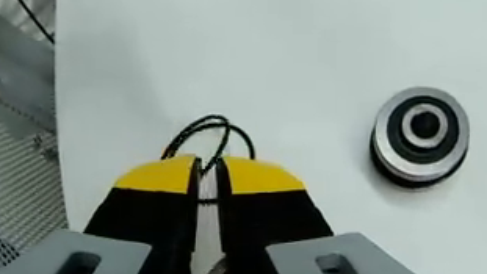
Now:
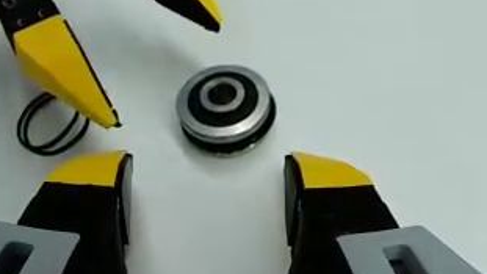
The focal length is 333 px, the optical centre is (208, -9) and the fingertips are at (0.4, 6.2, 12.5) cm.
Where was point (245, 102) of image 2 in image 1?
[446, 138]
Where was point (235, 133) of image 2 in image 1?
[433, 172]
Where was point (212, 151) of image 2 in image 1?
[403, 186]
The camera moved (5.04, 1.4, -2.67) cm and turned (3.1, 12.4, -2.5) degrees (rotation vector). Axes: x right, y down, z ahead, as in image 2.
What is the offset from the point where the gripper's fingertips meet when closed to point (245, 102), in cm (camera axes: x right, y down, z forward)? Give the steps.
Same point in image 1: (446, 138)
Lens distortion: too large to triangulate
Estimated depth: about 13.5 cm
Right of the camera: about 1.5 cm
Down from the camera: about 4.7 cm
From the fingertips = (right, down, depth) - fingertips = (1.5, 4.7, 13.5) - (0.4, 6.2, 12.5) = (1.1, -1.5, 1.0) cm
Between the fingers? maybe
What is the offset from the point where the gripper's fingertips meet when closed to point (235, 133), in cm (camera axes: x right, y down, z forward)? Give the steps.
Same point in image 1: (433, 172)
Lens distortion: too large to triangulate
Estimated depth: about 12.4 cm
Right of the camera: about 1.1 cm
Down from the camera: about 5.6 cm
From the fingertips = (right, down, depth) - fingertips = (1.1, 5.6, 12.4) - (0.4, 6.2, 12.5) = (0.7, -0.6, -0.1) cm
Between the fingers? yes
